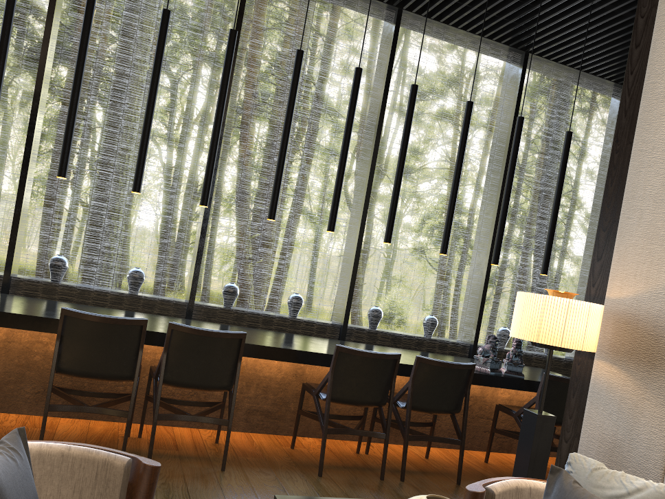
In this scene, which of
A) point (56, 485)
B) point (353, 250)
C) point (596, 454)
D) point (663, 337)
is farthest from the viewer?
point (353, 250)

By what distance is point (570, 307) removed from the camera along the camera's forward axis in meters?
2.55

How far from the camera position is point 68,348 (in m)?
3.36

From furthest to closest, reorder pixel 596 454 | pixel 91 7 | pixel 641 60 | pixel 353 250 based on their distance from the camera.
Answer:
pixel 353 250, pixel 91 7, pixel 641 60, pixel 596 454

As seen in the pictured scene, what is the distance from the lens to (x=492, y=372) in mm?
4760

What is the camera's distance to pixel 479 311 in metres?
6.42

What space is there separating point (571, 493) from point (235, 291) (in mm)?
4079

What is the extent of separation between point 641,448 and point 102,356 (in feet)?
9.05

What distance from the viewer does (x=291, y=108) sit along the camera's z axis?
14.9ft

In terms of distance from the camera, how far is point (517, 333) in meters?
2.67

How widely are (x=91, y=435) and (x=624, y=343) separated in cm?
311

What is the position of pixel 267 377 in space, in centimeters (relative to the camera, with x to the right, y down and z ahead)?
(-48, 95, 447)

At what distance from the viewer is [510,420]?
516 cm

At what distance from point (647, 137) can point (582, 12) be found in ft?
10.9

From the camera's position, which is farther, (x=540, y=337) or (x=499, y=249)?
(x=499, y=249)

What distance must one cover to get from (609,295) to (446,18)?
4.11 meters

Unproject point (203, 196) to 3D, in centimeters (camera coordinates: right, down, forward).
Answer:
(-91, -37, 433)

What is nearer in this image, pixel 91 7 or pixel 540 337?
pixel 540 337

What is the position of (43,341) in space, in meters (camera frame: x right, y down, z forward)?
(-1.90, 0.61, 3.99)

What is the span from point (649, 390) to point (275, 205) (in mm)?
2804

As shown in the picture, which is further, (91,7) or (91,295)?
(91,295)

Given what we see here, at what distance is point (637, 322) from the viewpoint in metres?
2.63

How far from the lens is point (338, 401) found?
390 centimetres
